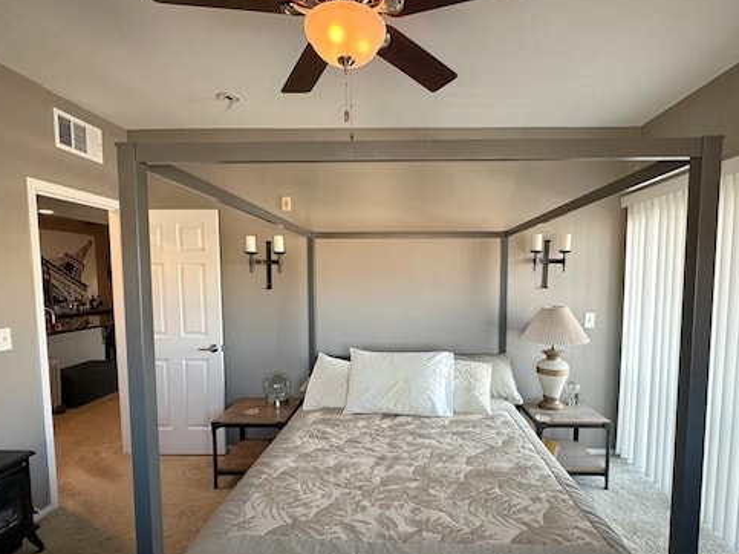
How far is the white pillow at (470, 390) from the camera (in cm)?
271.9
